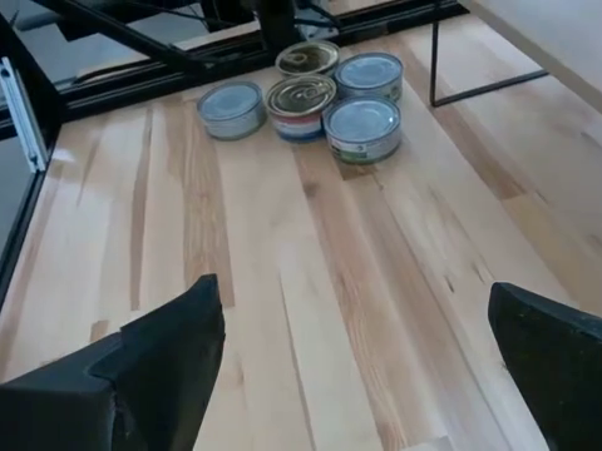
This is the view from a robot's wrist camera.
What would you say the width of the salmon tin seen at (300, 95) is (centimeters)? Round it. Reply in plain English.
The estimated width of the salmon tin seen at (300, 95) is 7cm.
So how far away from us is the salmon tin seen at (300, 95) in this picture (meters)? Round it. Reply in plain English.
The salmon tin seen at (300, 95) lies at roughly 0.49m from the camera.
